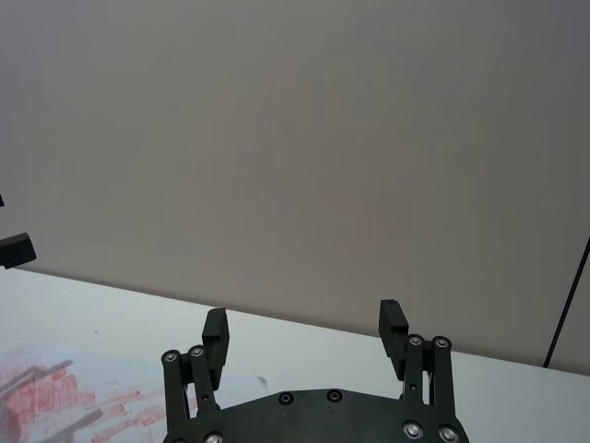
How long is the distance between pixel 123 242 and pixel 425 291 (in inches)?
15.53

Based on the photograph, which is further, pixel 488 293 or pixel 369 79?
pixel 488 293

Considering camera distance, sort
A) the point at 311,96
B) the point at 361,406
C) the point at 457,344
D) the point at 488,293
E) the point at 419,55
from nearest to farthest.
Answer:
the point at 361,406, the point at 419,55, the point at 311,96, the point at 488,293, the point at 457,344

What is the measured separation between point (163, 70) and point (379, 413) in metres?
0.384

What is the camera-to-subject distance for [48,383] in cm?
36.2

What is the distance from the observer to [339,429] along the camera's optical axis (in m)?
0.092

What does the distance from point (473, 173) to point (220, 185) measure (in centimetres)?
26.1

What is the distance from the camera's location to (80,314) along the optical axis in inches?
18.13

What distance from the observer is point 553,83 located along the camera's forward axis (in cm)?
28.5

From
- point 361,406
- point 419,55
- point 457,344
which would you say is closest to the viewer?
point 361,406

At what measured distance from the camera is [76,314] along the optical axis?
1.510 ft

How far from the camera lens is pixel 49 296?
1.613 ft

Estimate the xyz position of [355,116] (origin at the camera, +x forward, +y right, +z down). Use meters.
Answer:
(0.340, 0.058, -0.099)

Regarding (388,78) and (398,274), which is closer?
(388,78)

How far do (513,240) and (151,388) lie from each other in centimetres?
38.4

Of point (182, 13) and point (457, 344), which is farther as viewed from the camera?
point (457, 344)

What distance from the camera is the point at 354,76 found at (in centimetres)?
32.6

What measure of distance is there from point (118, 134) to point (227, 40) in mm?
179

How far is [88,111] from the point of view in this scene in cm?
42.5

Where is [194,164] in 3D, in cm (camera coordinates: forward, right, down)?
(41.3, -11.2, -6.5)

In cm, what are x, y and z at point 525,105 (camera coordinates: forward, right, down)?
(29.7, 19.1, -9.6)

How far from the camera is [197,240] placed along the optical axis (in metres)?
0.458

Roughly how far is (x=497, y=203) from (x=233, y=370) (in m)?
0.313
